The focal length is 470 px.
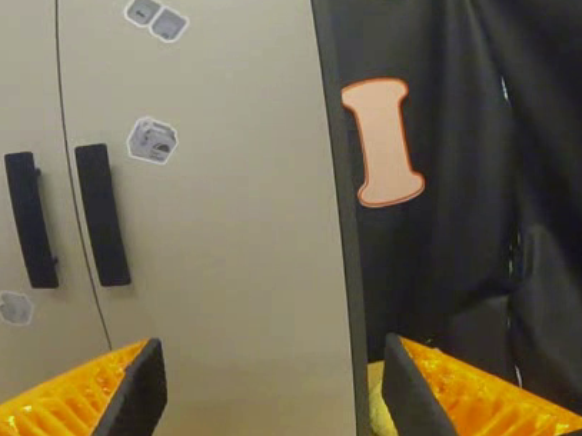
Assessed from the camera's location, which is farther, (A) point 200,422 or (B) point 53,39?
(A) point 200,422

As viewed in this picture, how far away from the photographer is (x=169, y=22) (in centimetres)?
38.1

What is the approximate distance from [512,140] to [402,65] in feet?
1.123

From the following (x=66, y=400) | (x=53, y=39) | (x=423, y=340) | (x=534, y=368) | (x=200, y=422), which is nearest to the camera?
(x=66, y=400)

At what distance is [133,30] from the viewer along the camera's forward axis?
0.379 m

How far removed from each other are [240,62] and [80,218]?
227 mm

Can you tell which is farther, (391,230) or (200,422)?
(391,230)

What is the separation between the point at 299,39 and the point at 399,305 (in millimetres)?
874

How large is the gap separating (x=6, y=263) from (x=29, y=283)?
0.033 metres

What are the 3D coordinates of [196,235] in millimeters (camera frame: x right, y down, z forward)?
(-88, 20, 427)

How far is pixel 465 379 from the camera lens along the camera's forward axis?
0.120 m

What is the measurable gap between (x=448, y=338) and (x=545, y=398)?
1.076ft

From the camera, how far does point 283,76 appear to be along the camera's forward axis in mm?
404

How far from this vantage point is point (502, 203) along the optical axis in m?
1.039

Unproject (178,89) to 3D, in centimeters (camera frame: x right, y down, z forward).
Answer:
(-10.4, -13.2, 39.6)

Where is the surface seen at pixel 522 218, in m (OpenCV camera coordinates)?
(0.573, 0.017, 1.043)

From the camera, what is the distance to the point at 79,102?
386 mm

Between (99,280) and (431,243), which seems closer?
(99,280)

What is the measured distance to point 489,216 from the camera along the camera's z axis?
105.3 centimetres

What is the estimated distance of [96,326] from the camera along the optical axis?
0.436 metres

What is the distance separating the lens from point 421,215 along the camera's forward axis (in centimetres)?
108.3

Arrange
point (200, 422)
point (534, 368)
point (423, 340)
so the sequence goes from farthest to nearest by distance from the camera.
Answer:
point (423, 340), point (534, 368), point (200, 422)

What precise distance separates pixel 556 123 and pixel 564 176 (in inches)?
5.11
